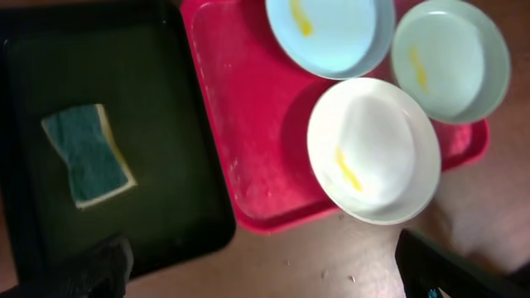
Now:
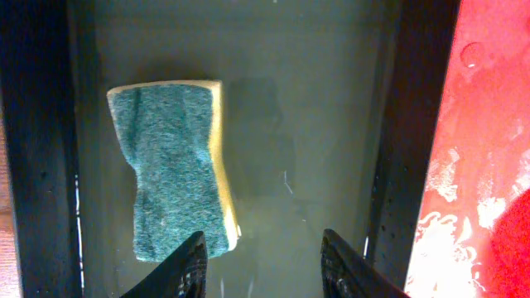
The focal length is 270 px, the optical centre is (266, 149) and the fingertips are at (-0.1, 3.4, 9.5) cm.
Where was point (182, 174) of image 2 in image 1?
[92, 149]
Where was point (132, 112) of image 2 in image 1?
[57, 124]
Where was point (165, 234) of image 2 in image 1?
[88, 181]
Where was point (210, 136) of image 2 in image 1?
[101, 127]
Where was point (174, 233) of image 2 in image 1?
[92, 178]
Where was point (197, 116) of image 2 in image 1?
[92, 119]
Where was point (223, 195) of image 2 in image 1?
[118, 158]
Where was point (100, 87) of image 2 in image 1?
[32, 121]
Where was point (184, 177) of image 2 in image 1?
[93, 151]
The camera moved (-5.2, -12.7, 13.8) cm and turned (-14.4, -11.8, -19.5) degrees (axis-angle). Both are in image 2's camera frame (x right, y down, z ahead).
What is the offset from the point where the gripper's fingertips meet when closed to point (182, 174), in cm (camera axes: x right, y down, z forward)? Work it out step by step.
Same point in image 1: (92, 149)
Lens distortion: small
With the camera's turn undone = (92, 149) rotated by (14.4, 11.8, 19.5) degrees = (175, 37)
Shift in y = 37 - 174 = -137 px
Pixels from centre = 37 - 149 = -112 px
Depth = (focal length * move down - pixels from centre * move ahead) / shift = (270 * (-12.7) - (-112) * 13.8) / (-137) = (-3429 - (-1545.6)) / (-137) = -1883.4 / (-137) = 13.7 cm
Right of the camera = (x - centre x) * depth / focal length = (182 - 266) * 13.7 / 270 = -4.3 cm
Down from the camera = (y - centre y) * depth / focal length = (174 - 149) * 13.7 / 270 = 1.3 cm
From the fingertips = (right, down, depth) - fingertips = (-4.3, 1.3, 13.7) - (-0.1, 3.4, 9.5) = (-4.2, -2.1, 4.2) cm
Is that point where the fingertips would close? no
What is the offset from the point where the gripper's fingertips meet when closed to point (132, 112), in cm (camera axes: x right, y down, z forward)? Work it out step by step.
Same point in image 1: (57, 124)
Lens distortion: small
With the camera's turn undone = (57, 124) rotated by (14.4, 11.8, 19.5) degrees = (151, 3)
Shift in y = 3 - 112 = -109 px
Pixels from centre = 3 - 149 = -146 px
Depth = (focal length * move down - pixels from centre * move ahead) / shift = (270 * (-12.7) - (-146) * 13.8) / (-109) = (-3429 - (-2014.8)) / (-109) = -1414.2 / (-109) = 13.0 cm
Right of the camera = (x - centre x) * depth / focal length = (132 - 266) * 13.0 / 270 = -6.5 cm
Down from the camera = (y - centre y) * depth / focal length = (112 - 149) * 13.0 / 270 = -1.8 cm
From the fingertips = (right, down, depth) - fingertips = (-6.5, -1.8, 13.0) - (-0.1, 3.4, 9.5) = (-6.4, -5.2, 3.5) cm
Is that point where the fingertips would close? no
